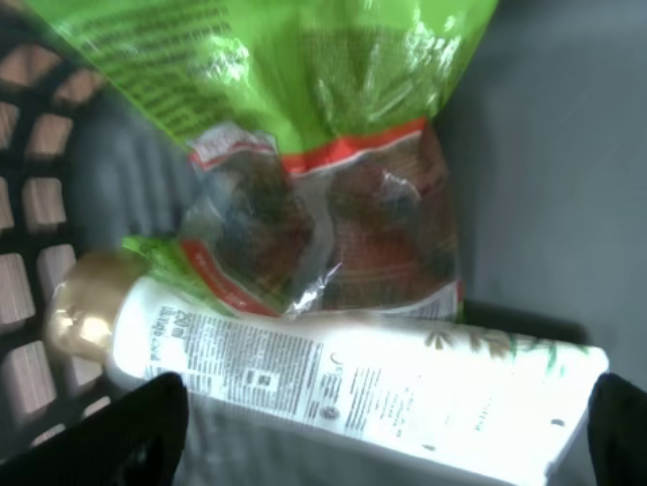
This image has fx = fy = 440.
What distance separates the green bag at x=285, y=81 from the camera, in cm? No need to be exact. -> about 14 cm
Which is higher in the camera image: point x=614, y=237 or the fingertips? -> point x=614, y=237
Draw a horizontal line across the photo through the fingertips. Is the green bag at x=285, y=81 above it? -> yes
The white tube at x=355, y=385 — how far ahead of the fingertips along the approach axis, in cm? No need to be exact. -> about 6 cm
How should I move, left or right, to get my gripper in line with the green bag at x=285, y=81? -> left
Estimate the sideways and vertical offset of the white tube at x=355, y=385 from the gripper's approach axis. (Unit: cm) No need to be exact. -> left by 1 cm, down by 5 cm
